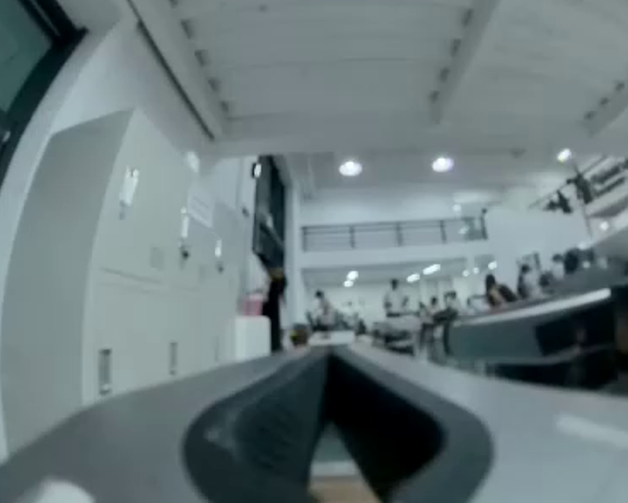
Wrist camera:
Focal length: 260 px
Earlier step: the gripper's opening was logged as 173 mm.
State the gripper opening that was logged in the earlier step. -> 173 mm
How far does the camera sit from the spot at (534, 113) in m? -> 1.733
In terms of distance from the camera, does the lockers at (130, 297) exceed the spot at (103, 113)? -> No.
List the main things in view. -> lockers, gripper, people, railing, ceiling lights
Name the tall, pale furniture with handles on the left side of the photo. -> lockers
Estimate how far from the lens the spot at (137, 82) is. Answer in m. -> 1.033
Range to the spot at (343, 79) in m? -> 1.602
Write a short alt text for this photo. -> A wide-angle gripper view of a bright indoor space with lockers on the left and people in the background.
